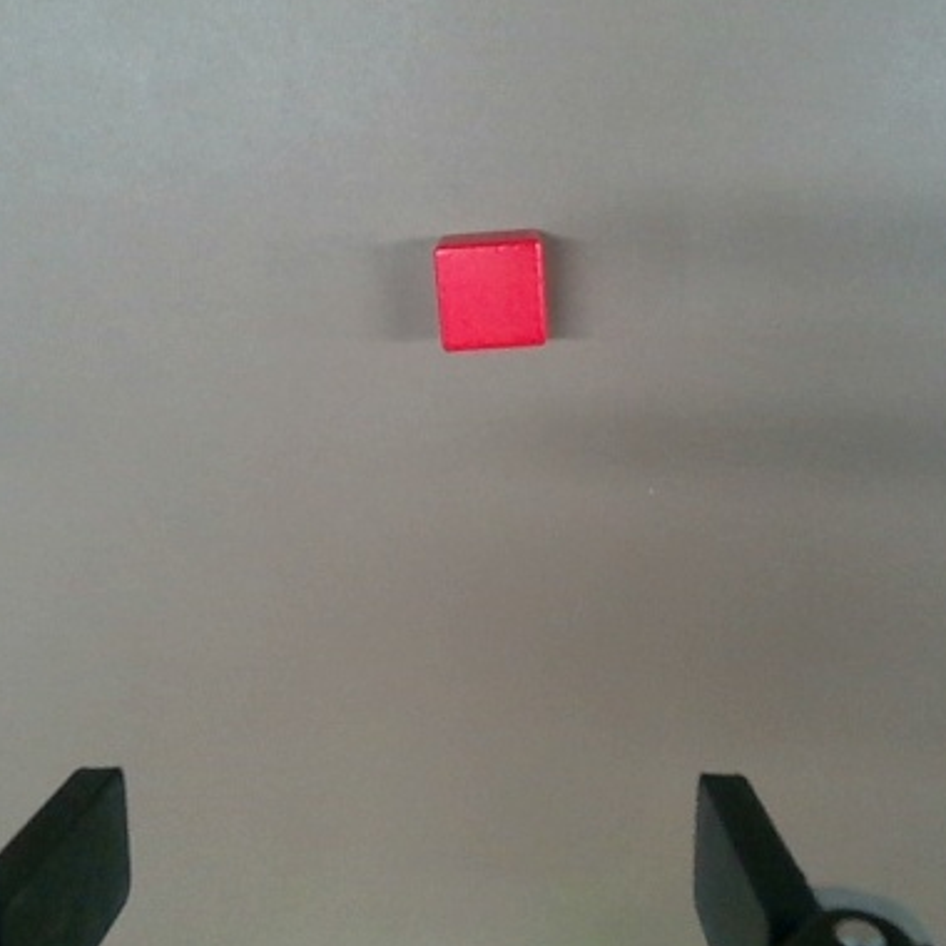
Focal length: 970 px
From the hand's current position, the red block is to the right.
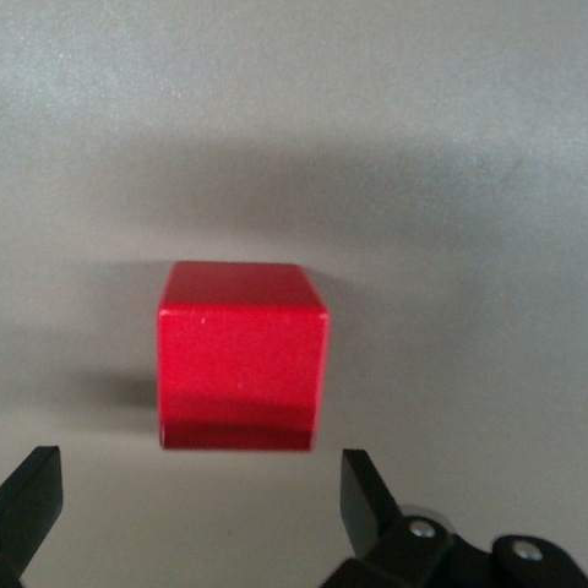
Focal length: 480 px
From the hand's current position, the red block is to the right.
